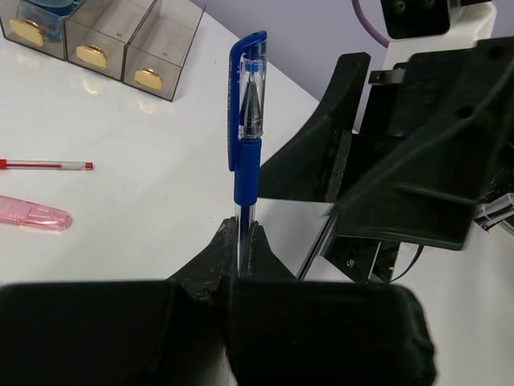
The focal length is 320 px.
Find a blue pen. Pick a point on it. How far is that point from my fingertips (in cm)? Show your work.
Where the fingertips would meet: pixel (244, 231), depth ≈ 14.9 cm
Blue pen: pixel (246, 60), depth ≈ 10.2 cm
Ahead = object depth − fingertip depth = 10.2 − 14.9 = -4.7 cm
Right of the fingertips ≈ 0.3 cm
Down from the fingertips ≈ -6.0 cm
Total distance = √(ahead² + right² + down²) = √((-4.7)² + 0.3² + (-6.0)²) = 7.6 cm
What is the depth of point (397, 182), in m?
0.13
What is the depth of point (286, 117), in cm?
59.8
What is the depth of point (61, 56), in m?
0.44
